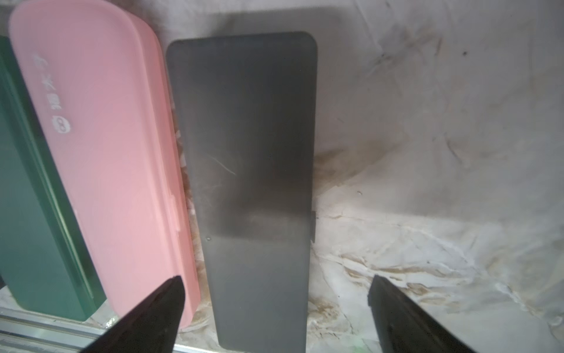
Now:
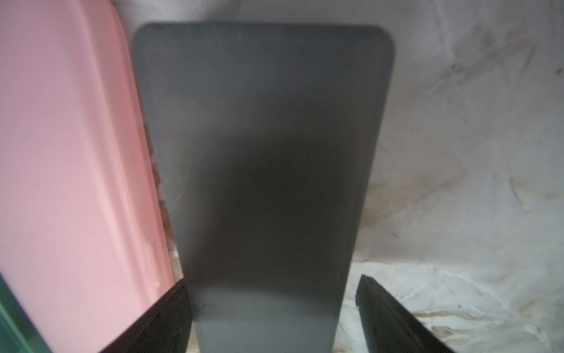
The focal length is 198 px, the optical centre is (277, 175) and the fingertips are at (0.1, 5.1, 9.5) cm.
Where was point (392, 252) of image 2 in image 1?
[360, 208]
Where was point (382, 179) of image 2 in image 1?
[342, 144]
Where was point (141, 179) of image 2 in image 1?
[170, 152]
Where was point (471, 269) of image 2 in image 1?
[431, 224]
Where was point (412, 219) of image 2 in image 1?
[372, 179]
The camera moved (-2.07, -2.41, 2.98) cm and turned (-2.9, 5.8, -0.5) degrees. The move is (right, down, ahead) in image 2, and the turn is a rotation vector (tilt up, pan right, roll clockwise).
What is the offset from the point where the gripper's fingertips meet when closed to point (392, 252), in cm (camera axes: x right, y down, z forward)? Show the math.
Same point in image 1: (360, 208)
Lens distortion: small
With the camera's turn undone = (360, 208) rotated by (2.9, -5.8, 0.5) degrees = (337, 197)
Shift in x = 337 - 392 = -55 px
Pixels from centre = 337 - 277 = 60 px
Depth = (focal length × move right - pixels from centre × move ahead) / shift = (198 × (-2.07) - 60 × 2.98) / (-55) = (-409.86 - 178.8) / (-55) = -588.66 / (-55) = 10.7 cm
Right of the camera ≈ 6.2 cm
Down from the camera ≈ 3.9 cm
From the fingertips = (right, down, depth) - fingertips = (6.2, 3.9, 10.7) - (0.1, 5.1, 9.5) = (6.1, -1.2, 1.2) cm
Between the fingers? no
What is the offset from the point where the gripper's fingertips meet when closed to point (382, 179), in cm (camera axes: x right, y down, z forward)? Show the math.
Same point in image 1: (342, 144)
Lens distortion: small
With the camera's turn undone = (342, 144) rotated by (2.9, -5.8, 0.5) degrees = (321, 135)
Shift in x = 321 - 382 = -61 px
Pixels from centre = 321 - 277 = 44 px
Depth = (focal length × move right - pixels from centre × move ahead) / shift = (198 × (-2.07) - 44 × 2.98) / (-61) = (-409.86 - 131.12) / (-61) = -540.98 / (-61) = 8.9 cm
Right of the camera = (x - centre x) × depth / focal length = (382 - 277) × 8.9 / 198 = 4.7 cm
Down from the camera = (y - centre y) × depth / focal length = (179 - 175) × 8.9 / 198 = 0.2 cm
From the fingertips = (right, down, depth) - fingertips = (4.7, 0.2, 8.9) - (0.1, 5.1, 9.5) = (4.6, -4.9, -0.6) cm
Between the fingers? no
